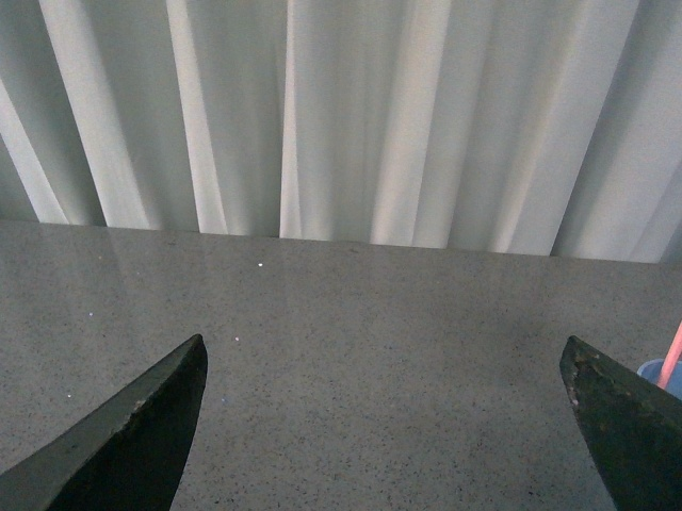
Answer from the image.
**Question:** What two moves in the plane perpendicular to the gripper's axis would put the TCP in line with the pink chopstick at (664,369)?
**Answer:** Move the gripper 23.7 cm to the right and 16.1 cm down.

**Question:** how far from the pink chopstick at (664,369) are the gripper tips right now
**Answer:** Distance is 32.7 cm.

